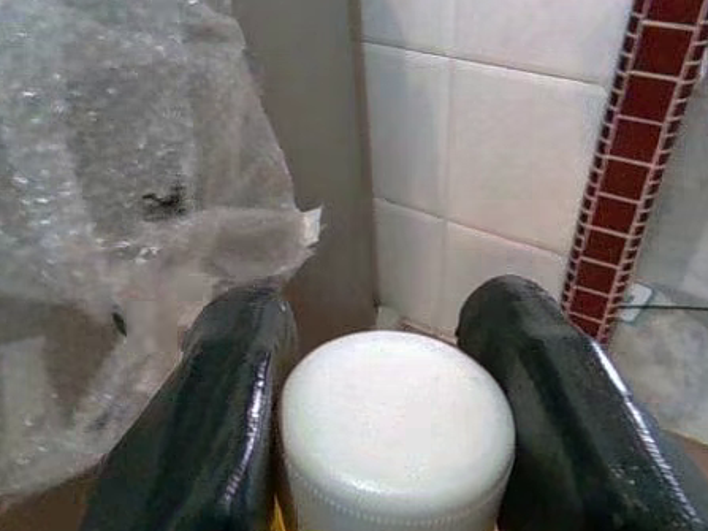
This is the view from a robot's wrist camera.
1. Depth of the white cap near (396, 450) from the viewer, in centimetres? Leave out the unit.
6.8
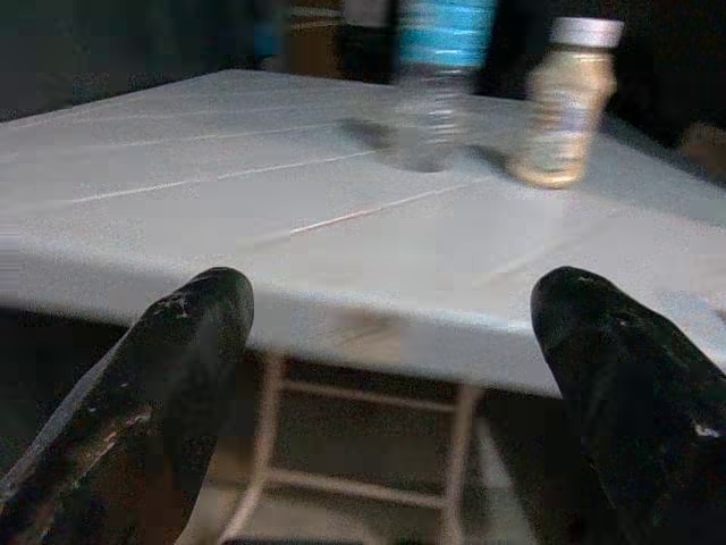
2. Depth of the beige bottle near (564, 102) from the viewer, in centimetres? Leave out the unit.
36.0
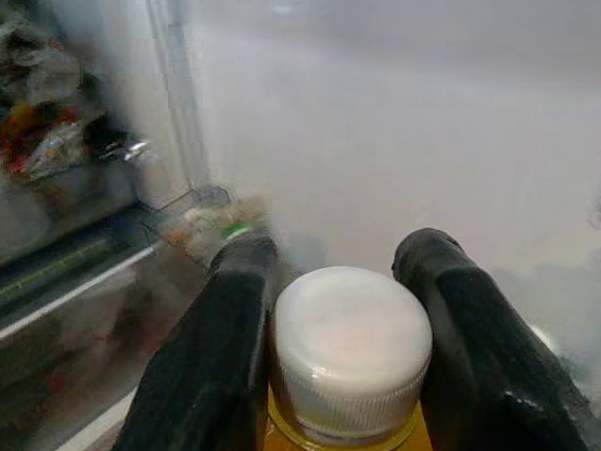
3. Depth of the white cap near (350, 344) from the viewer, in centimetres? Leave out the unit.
6.8
